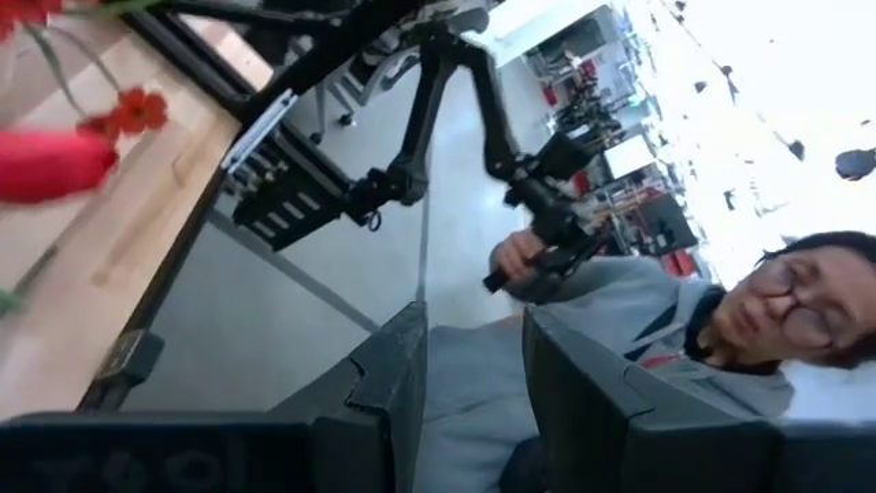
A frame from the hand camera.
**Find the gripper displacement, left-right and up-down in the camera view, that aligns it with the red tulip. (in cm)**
16.6 centimeters to the left and 2.7 centimeters up

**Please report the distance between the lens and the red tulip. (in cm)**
~17.8 centimeters

